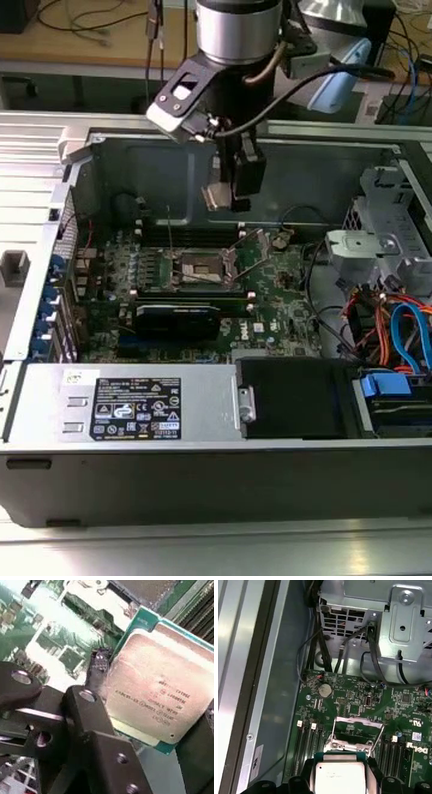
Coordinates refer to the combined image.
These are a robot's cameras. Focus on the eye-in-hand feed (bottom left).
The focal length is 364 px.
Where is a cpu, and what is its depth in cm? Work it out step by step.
Pixel: (167, 688)
Edge pixels: (112, 658), (205, 710)
Apparent size = √((205 - 112)² + (710 - 658)²) = 107 px
Physical size ≈ 4.4 cm
Distance = focal length · physical size / apparent size = 364 · 4.4 / 107 = 15.0 cm
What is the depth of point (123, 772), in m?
0.084
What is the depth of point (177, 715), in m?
0.151
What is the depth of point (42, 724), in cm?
10.6
